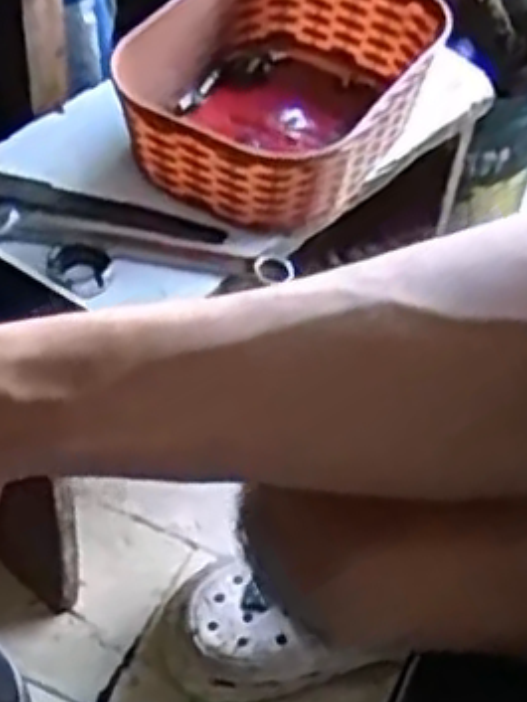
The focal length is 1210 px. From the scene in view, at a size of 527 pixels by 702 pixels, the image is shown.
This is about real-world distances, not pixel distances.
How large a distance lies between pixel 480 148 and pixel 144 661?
45.6cm

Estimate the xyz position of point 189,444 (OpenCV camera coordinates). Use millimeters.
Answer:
(-22, 28, 365)

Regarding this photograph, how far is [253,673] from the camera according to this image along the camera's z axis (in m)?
0.786

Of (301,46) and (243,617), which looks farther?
(301,46)

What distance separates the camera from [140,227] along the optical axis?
0.767 metres

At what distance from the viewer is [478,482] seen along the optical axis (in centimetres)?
37.0

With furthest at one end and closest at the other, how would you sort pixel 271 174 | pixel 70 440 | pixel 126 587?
pixel 126 587 > pixel 271 174 > pixel 70 440

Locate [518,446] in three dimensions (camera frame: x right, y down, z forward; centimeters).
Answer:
(7.5, 2.8, 36.0)

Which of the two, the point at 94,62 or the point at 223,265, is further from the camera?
the point at 94,62

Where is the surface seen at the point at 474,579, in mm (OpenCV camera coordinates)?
(70, 76, 400)

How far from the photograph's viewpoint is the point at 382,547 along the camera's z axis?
398 millimetres

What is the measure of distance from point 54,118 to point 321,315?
508 mm

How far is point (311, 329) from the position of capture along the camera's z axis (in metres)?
0.362

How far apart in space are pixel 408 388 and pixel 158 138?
1.398 ft

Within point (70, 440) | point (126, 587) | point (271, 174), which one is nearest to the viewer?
point (70, 440)

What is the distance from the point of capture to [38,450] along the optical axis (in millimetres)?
358

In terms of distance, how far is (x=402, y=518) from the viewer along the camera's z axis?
0.393 metres

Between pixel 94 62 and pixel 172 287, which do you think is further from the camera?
pixel 94 62

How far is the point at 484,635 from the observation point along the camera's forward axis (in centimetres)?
40.9

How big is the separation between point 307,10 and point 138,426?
1.899ft

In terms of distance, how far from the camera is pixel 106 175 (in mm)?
789

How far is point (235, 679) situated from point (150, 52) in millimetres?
405

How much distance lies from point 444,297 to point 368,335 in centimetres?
2.5
